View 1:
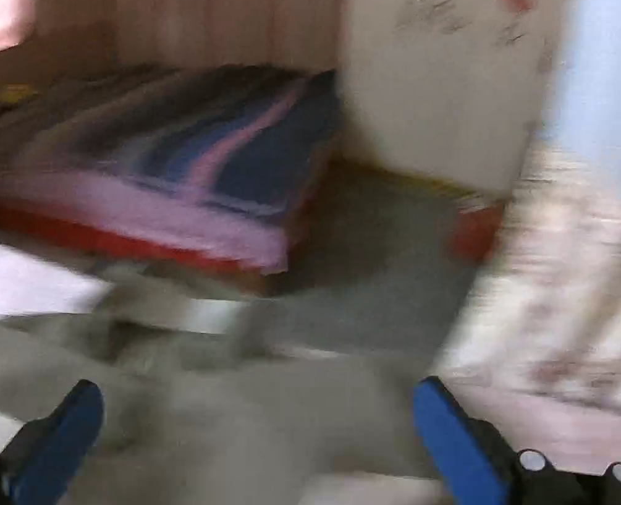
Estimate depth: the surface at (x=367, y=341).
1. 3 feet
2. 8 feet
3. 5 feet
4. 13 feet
3

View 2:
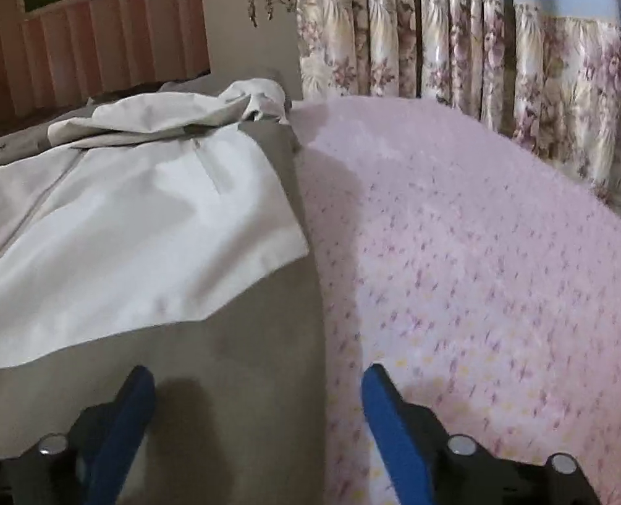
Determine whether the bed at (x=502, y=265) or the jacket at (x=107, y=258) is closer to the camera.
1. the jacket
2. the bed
1

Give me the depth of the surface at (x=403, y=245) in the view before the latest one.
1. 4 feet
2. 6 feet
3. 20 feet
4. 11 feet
2

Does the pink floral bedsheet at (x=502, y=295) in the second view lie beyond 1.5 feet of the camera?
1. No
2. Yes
1

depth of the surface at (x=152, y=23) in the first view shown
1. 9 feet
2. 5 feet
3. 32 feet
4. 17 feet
1

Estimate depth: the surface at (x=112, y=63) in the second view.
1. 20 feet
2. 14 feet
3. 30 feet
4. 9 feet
4

